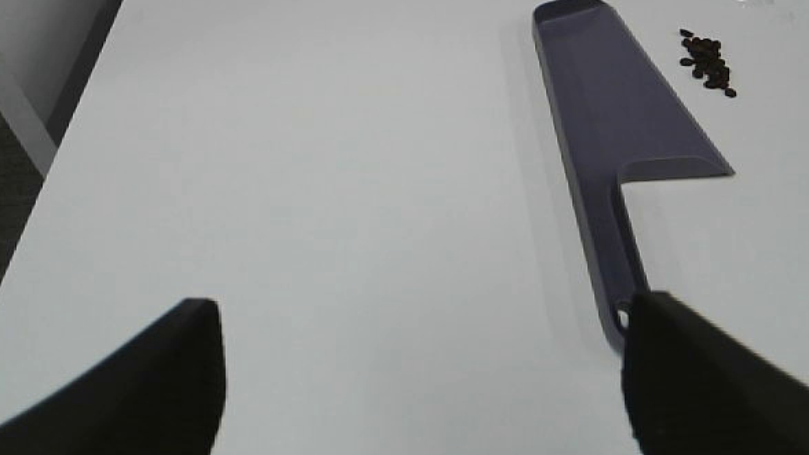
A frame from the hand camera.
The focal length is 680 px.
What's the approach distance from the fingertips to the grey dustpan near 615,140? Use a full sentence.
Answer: The fingertips would come level with the grey dustpan near 615,140 after a forward move of 37.1 centimetres.
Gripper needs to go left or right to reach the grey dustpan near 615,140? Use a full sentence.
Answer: In this image, the grey dustpan near 615,140 sits on the gripper's right.
